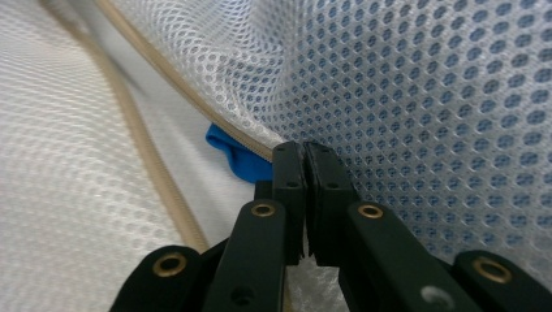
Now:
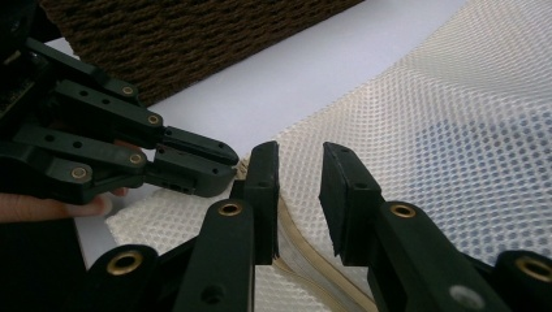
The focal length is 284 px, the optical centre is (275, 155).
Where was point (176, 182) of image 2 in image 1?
moved
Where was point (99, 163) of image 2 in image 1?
moved
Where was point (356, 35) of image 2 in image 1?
out of view
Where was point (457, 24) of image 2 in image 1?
out of view
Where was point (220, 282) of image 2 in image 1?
on the gripper
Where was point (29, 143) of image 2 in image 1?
moved
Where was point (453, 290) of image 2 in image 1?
on the gripper
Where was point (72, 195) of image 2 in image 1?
moved
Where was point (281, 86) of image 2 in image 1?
out of view
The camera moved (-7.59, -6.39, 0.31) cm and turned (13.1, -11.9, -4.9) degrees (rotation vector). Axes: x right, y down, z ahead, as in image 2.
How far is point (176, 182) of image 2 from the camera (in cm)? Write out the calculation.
Match in image 1: it moved, so can't triangulate
Estimated depth ≈ 14.4 cm
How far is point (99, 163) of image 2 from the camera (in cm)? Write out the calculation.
Match in image 1: it moved, so can't triangulate
Estimated depth ≈ 12.5 cm
